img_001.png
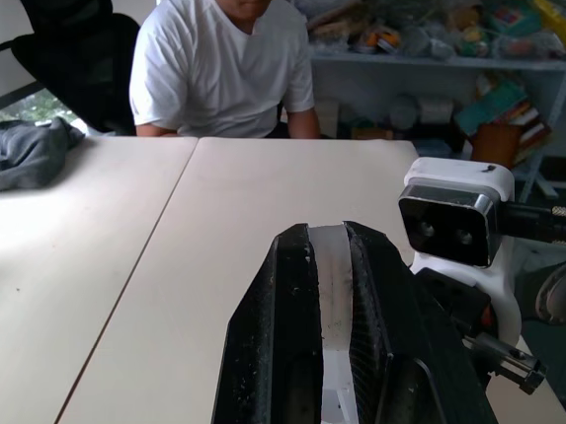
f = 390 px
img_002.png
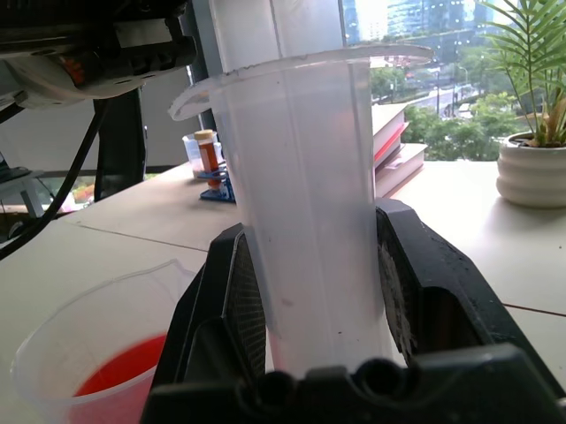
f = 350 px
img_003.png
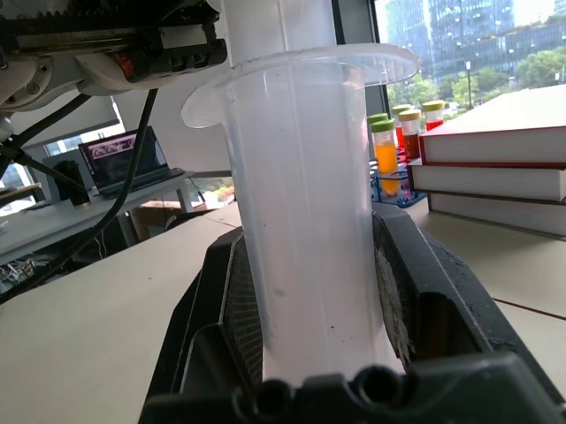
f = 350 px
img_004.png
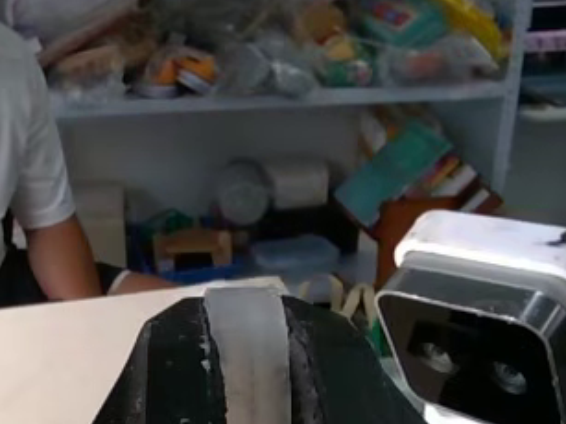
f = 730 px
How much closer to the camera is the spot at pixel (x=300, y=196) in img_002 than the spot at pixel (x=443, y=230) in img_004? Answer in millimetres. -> 97 millimeters.
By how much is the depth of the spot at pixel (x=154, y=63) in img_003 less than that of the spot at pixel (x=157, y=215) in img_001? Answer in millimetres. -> 342 millimeters.
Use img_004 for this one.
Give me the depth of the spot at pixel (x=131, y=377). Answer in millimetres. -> 77 millimeters.
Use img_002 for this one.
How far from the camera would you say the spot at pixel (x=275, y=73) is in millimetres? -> 70 millimeters.
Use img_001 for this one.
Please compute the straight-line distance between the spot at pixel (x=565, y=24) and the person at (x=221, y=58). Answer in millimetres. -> 1241 millimeters.
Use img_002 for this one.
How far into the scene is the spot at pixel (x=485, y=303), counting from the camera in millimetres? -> 61 millimeters.
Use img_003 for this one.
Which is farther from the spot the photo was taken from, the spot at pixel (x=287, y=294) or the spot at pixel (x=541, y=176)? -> The spot at pixel (x=541, y=176).
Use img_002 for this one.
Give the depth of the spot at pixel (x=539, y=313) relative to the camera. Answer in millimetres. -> 257 millimeters.
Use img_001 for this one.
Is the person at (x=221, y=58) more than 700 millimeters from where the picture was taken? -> Yep.
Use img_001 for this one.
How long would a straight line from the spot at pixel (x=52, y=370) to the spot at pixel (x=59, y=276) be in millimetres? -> 118 millimeters.
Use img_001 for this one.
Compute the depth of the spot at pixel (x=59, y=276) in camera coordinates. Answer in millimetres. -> 407 millimeters.
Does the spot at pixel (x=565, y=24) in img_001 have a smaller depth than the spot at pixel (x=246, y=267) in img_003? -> Nope.
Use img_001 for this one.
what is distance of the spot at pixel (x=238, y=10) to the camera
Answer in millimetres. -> 866 millimeters.
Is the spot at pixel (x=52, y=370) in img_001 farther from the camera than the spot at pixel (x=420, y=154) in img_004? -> Nope.
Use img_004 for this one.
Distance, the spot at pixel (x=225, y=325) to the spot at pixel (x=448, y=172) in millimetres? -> 1546 millimeters.
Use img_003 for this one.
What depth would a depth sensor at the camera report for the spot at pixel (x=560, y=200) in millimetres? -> 320 millimeters.
